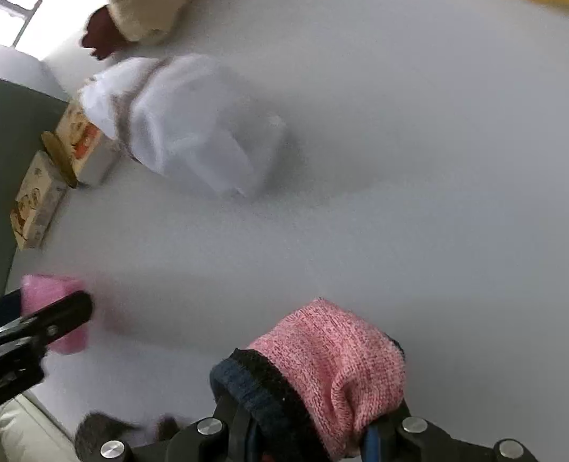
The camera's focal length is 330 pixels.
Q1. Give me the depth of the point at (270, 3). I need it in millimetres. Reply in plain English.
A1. Relative to the camera, the point at (270, 3) sits at a depth of 176 mm.

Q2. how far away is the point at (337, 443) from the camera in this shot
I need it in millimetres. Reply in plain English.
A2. The distance between the lens and the point at (337, 443) is 70 mm.

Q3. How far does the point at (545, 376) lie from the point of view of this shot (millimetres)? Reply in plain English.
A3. The camera sees the point at (545, 376) at a depth of 105 mm.

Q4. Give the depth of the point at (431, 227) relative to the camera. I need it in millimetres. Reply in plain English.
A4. The camera sees the point at (431, 227) at a depth of 133 mm.

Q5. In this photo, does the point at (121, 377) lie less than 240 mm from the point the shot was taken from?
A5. Yes

